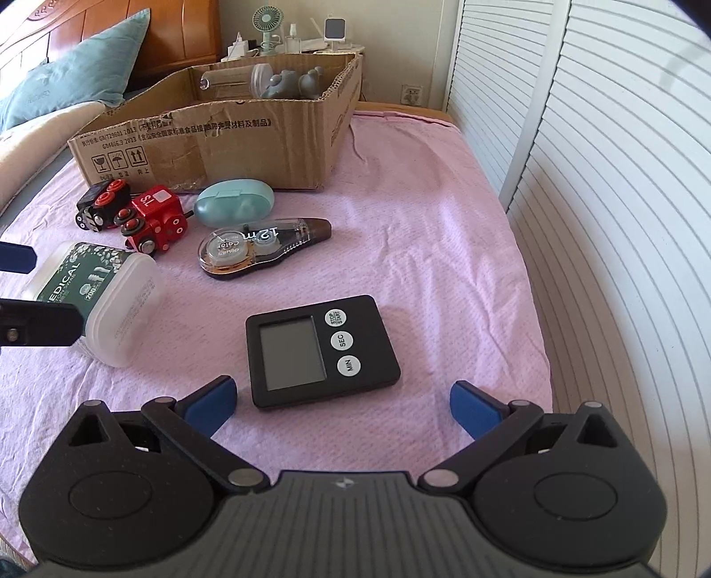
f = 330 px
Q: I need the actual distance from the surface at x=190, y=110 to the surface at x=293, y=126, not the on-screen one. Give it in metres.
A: 0.078
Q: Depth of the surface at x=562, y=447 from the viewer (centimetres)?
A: 6.0
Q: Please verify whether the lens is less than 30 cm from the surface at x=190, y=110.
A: Yes
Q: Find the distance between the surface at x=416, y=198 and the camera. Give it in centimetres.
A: 24.8
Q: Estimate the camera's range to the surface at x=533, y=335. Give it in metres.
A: 0.167
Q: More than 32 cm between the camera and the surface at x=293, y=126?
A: No
